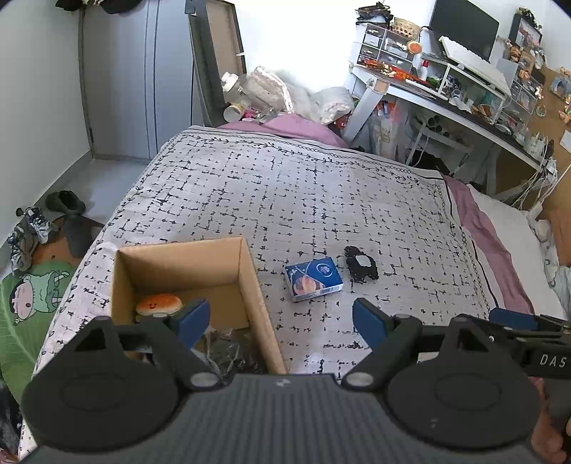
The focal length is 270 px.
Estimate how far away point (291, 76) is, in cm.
101.5
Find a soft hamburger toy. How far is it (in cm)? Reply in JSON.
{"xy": [159, 305], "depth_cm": 28.0}
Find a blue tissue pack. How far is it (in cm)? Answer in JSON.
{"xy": [313, 278], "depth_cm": 36.5}
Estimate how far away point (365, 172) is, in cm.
63.1
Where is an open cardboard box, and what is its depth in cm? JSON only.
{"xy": [250, 271], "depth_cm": 27.9}
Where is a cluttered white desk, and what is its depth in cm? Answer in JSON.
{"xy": [446, 93], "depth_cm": 77.9}
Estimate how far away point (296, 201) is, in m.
0.523
